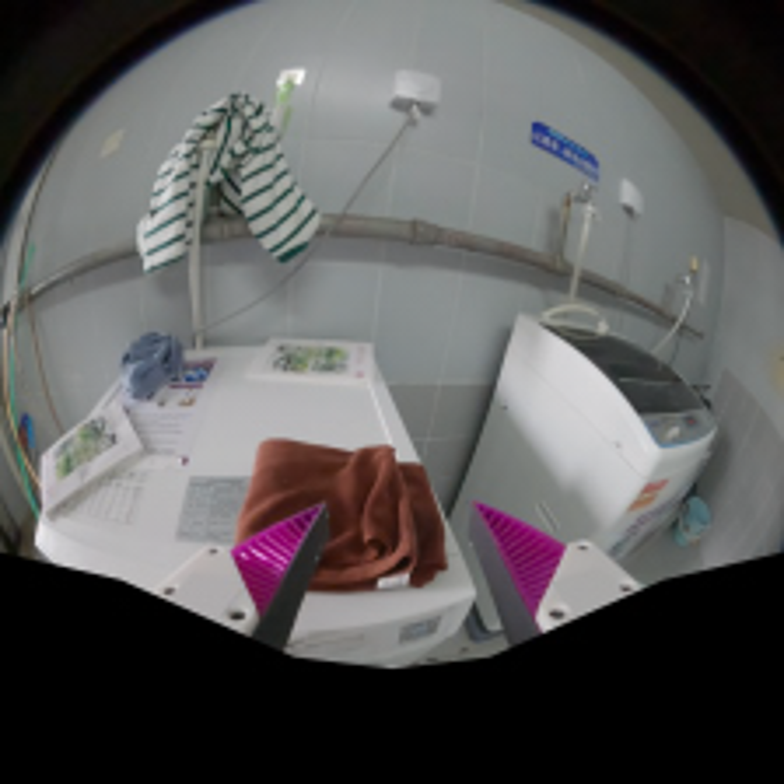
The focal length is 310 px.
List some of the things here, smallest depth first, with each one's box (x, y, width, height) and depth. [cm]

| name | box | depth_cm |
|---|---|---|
| white washing machine | [35, 346, 441, 322] | 22.3 |
| brown folded cloth | [234, 438, 214, 154] | 24.6 |
| gray pipe | [28, 214, 676, 126] | 44.3 |
| blue-gray crumpled cloth | [122, 332, 60, 67] | 44.8 |
| white washing machine | [452, 315, 266, 315] | 45.6 |
| white hose | [539, 304, 70, 32] | 70.3 |

